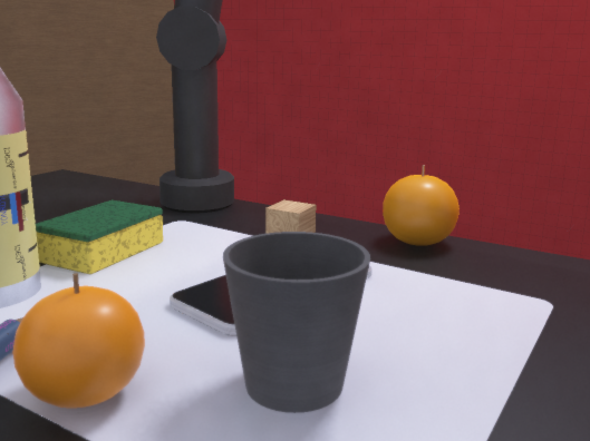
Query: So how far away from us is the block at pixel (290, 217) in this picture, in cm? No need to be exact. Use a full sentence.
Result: The distance from the camera to the block at pixel (290, 217) is 54 cm.
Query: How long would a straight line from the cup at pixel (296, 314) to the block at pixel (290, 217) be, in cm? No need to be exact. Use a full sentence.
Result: Taking depth into account, the cup at pixel (296, 314) and the block at pixel (290, 217) are 26 cm apart.
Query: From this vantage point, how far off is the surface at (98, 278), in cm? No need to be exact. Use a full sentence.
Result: The estimated depth of the surface at (98, 278) from the camera is 48 cm.
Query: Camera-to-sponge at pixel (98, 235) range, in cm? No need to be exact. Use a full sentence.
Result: Relative to the camera, the sponge at pixel (98, 235) sits at a depth of 48 cm.
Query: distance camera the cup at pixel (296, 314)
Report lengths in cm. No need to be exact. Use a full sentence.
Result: The cup at pixel (296, 314) sits 28 cm from the camera.
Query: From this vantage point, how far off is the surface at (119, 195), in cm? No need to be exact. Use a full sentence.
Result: Seen from the camera, the surface at (119, 195) lies at a depth of 73 cm.
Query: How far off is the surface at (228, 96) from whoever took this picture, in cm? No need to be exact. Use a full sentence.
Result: From the lens, the surface at (228, 96) is about 101 cm away.
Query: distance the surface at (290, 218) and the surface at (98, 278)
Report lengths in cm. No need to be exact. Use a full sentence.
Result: The vector from the surface at (290, 218) to the surface at (98, 278) has a length of 17 cm.
